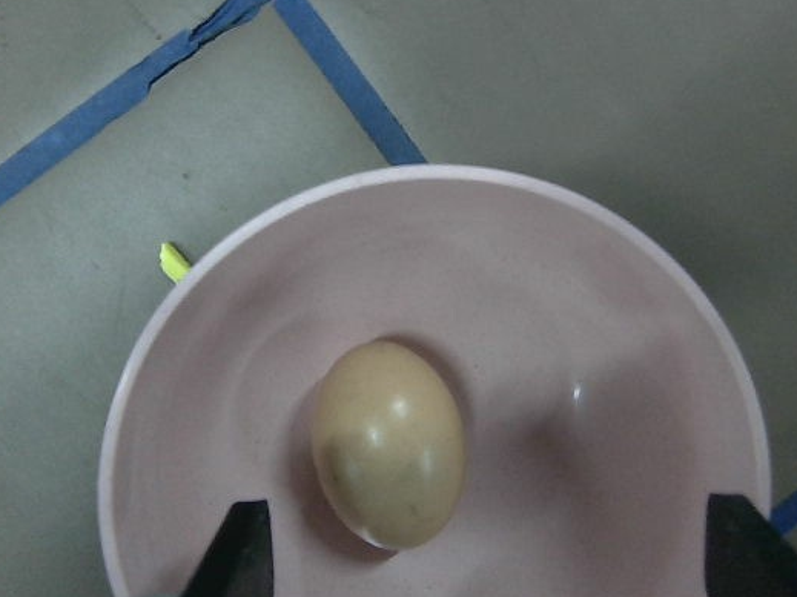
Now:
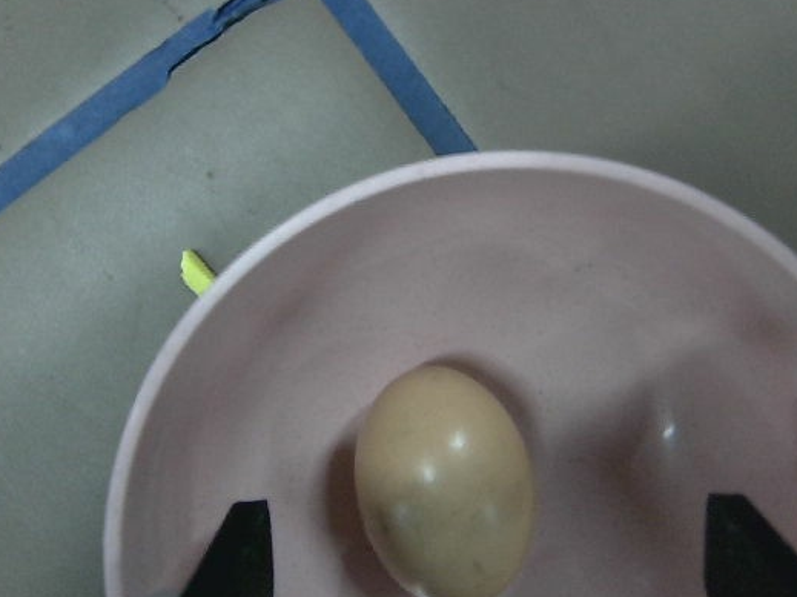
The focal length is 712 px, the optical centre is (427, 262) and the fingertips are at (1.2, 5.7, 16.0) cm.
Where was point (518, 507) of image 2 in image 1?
[451, 461]
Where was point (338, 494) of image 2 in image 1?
[298, 454]
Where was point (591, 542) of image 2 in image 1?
[518, 494]
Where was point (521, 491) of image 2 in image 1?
[453, 447]
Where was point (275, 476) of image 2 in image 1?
[243, 438]
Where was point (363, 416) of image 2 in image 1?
[319, 384]
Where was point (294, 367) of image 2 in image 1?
[259, 343]
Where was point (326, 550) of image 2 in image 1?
[288, 504]
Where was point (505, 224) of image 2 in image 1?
[442, 224]
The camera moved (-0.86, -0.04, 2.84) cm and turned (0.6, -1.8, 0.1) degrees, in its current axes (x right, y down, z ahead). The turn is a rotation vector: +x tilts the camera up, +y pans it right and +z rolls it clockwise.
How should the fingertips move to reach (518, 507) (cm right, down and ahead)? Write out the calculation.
Match in image 1: (451, 461)
Lens distortion: small
Corrected for the turn = (451, 461) rotated by (-0.6, 1.8, -0.1) degrees = (474, 469)
Shift in x = 474 - 518 = -44 px
Pixels from centre = 474 - 427 = 47 px
Depth = (focal length · move right - pixels from centre · move ahead) / shift = (712 · (-0.86) - 47 · 2.84) / (-44) = (-612.32 - 133.48) / (-44) = -745.8 / (-44) = 16.9 cm
Right of the camera = (x - centre x) · depth / focal length = (518 - 427) · 16.9 / 712 = 2.2 cm
Down from the camera = (y - centre y) · depth / focal length = (507 - 262) · 16.9 / 712 = 5.8 cm
From the fingertips = (right, down, depth) - fingertips = (2.2, 5.8, 16.9) - (1.2, 5.7, 16.0) = (1.0, 0.1, 0.9) cm
Between the fingers? maybe
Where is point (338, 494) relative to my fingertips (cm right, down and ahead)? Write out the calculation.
Match in image 1: (298, 454)
Lens distortion: small
Corrected for the turn = (298, 454) rotated by (-0.6, 1.8, -0.1) degrees = (321, 461)
Shift in y = 461 - 494 = -33 px
Pixels from centre = 461 - 262 = 199 px
Depth = (focal length · move down - pixels from centre · move ahead) / shift = (712 · (-0.04) - 199 · 2.84) / (-33) = (-28.48 - 565.16) / (-33) = -593.64 / (-33) = 18.0 cm
Right of the camera = (x - centre x) · depth / focal length = (338 - 427) · 18.0 / 712 = -2.2 cm
Down from the camera = (y - centre y) · depth / focal length = (494 - 262) · 18.0 / 712 = 5.9 cm
From the fingertips = (right, down, depth) - fingertips = (-2.2, 5.9, 18.0) - (1.2, 5.7, 16.0) = (-3.4, 0.2, 2.0) cm
Between the fingers? no
